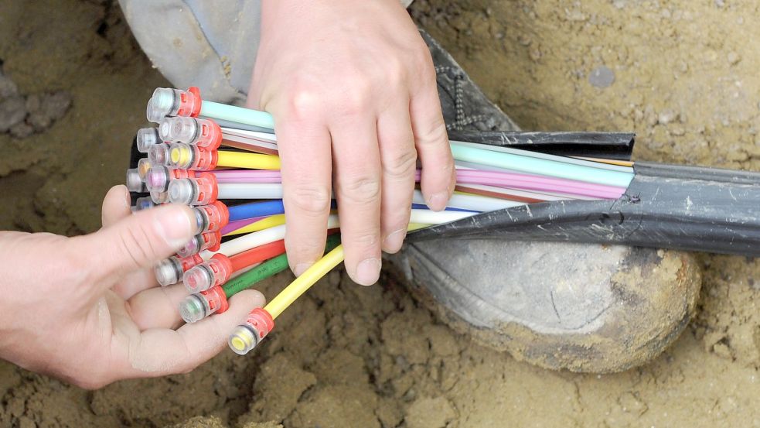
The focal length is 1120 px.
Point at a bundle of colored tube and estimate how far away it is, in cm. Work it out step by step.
Position in the image: (254, 231)
Opposite edges: (134, 208), (629, 181)
Span in the image = sqrt((629 - 134)**2 + (208 - 181)**2) = 496 px
True span ~ 21.7 cm
Distance = focal length * true span / span in the image = 1120 * 21.7 / 496 = 49.0 cm
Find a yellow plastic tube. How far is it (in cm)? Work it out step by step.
Position in the image: (311, 278)
Opposite edges: (265, 309), (427, 225)
Span in the image = sqrt((427 - 265)**2 + (309 - 225)**2) = 182 px
True span ~ 8.0 cm
Distance = focal length * true span / span in the image = 1120 * 8.0 / 182 = 49.2 cm
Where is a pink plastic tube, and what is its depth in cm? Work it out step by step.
Position in the image: (461, 179)
Opposite edges: (213, 172), (625, 191)
Span in the image = sqrt((625 - 213)**2 + (191 - 172)**2) = 412 px
True span ~ 18.8 cm
Distance = focal length * true span / span in the image = 1120 * 18.8 / 412 = 51.1 cm
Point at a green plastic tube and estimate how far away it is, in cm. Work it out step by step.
Position in the image: (267, 270)
Opposite edges: (222, 289), (339, 236)
Span in the image = sqrt((339 - 222)**2 + (289 - 236)**2) = 128 px
True span ~ 5.9 cm
Distance = focal length * true span / span in the image = 1120 * 5.9 / 128 = 51.6 cm
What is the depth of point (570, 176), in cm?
51.1
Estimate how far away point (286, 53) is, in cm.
48.6
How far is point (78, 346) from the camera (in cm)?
46.5
